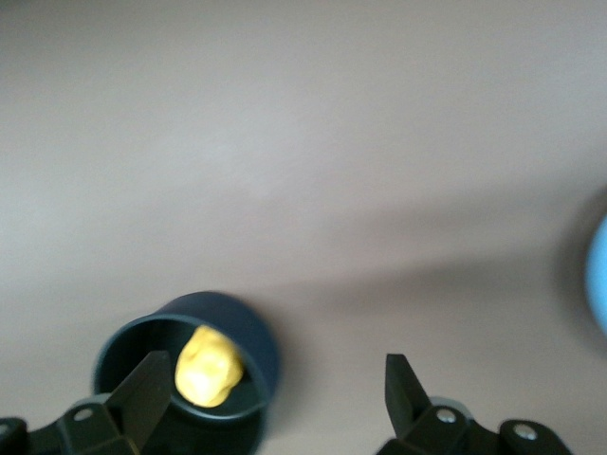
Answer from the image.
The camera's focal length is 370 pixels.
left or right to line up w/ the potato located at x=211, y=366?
Left.
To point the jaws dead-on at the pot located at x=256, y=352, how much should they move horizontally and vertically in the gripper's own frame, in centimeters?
Left: 3.3 centimeters, then down: 7.4 centimeters.
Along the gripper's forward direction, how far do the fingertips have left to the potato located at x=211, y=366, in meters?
Around 0.178 meters.
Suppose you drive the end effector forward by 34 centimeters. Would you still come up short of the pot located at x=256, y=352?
No.
